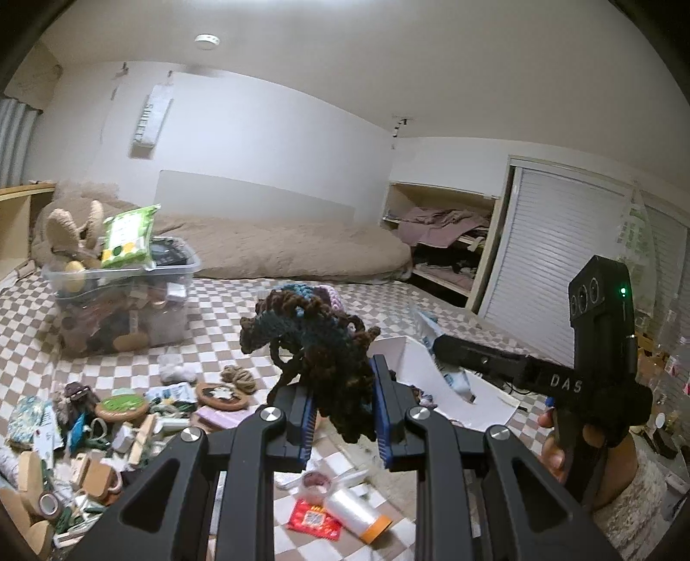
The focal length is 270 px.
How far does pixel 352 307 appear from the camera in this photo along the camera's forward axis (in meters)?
1.042

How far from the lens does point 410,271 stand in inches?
60.14

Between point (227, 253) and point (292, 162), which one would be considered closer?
point (227, 253)

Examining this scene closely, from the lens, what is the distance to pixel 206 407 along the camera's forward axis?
1.165 ft

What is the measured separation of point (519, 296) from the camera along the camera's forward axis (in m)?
1.051

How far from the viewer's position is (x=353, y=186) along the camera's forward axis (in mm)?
1563

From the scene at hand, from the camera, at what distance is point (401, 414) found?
0.079 meters

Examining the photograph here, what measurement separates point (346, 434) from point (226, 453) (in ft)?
0.168

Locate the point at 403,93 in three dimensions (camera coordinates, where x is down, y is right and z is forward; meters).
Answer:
(-0.941, 0.286, 0.942)

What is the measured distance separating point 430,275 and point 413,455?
151.8cm

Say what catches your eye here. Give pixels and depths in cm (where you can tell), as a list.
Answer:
- red sachet [314,520]: 23.6 cm
- full clear bin [125,297]
- box [413,362]: 57.9 cm
- beige mattress [280,250]: 109.3 cm

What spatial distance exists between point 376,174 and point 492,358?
1.706 metres

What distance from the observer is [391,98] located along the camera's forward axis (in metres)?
1.026

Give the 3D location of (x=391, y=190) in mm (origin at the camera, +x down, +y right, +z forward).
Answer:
(-725, 338, 1695)

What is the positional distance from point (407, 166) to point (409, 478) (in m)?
1.708

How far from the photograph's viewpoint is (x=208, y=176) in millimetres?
1072

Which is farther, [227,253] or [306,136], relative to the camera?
[306,136]
